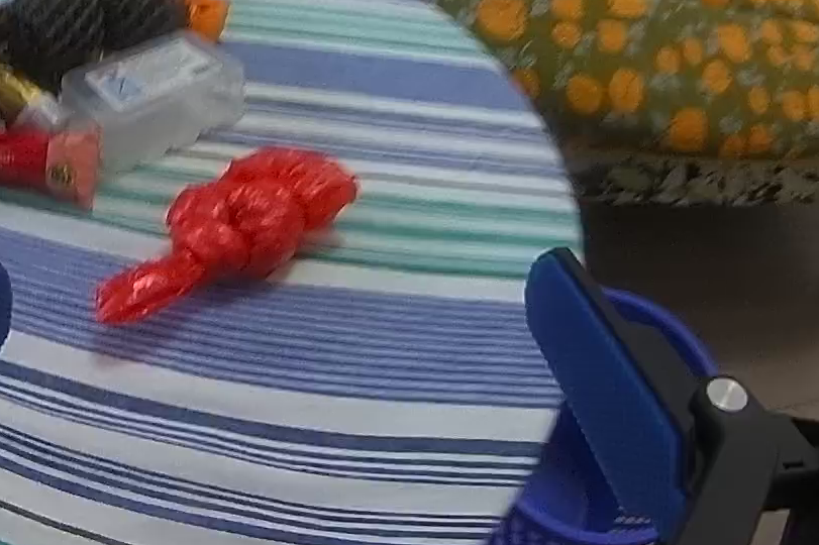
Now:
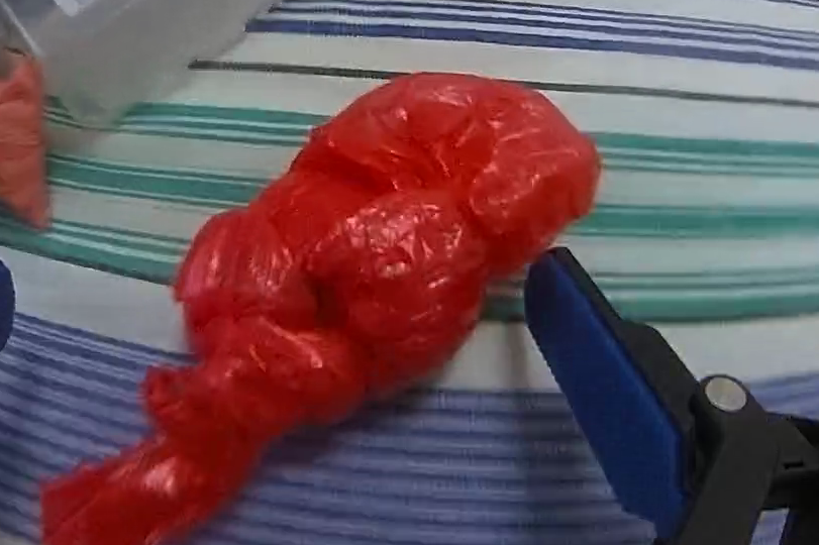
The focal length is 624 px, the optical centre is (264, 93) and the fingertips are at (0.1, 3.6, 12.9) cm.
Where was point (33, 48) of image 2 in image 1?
[98, 121]
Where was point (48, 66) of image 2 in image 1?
[103, 132]
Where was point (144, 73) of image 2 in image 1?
[144, 150]
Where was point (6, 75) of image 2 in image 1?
[85, 129]
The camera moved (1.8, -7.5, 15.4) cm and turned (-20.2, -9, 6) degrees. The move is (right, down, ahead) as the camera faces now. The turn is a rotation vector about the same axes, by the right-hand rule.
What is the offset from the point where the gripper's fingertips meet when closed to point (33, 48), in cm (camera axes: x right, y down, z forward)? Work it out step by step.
Match in image 1: (98, 121)
Lens distortion: small
Corrected for the turn = (98, 121) rotated by (20.2, 9, -6) degrees = (188, -90)
Shift in x = 188 - 33 = 155 px
Pixels from centre = 188 - 264 = -76 px
Depth = (focal length * move right - pixels from centre * move ahead) / shift = (624 * 1.8 - (-76) * 15.4) / 155 = (1123.2 - (-1170.4)) / 155 = 2293.6 / 155 = 14.8 cm
Right of the camera ~ -5.8 cm
Down from the camera ~ -1.1 cm
Offset = (right, down, depth) - fingertips = (-5.8, -1.1, 14.8) - (0.1, 3.6, 12.9) = (-5.9, -4.7, 1.9) cm
If I closed now, would that point be between the fingertips? no
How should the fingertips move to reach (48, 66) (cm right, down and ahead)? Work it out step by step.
Match in image 1: (103, 132)
Lens distortion: small
Corrected for the turn = (103, 132) rotated by (20.2, 9, -6) degrees = (194, -79)
Shift in x = 194 - 48 = 146 px
Pixels from centre = 194 - 264 = -70 px
Depth = (focal length * move right - pixels from centre * move ahead) / shift = (624 * 1.8 - (-70) * 15.4) / 146 = (1123.2 - (-1078)) / 146 = 2201.2 / 146 = 15.1 cm
Right of the camera ~ -5.5 cm
Down from the camera ~ -0.7 cm
Offset = (right, down, depth) - fingertips = (-5.5, -0.7, 15.1) - (0.1, 3.6, 12.9) = (-5.6, -4.3, 2.2) cm
If I closed now, would that point be between the fingertips? no
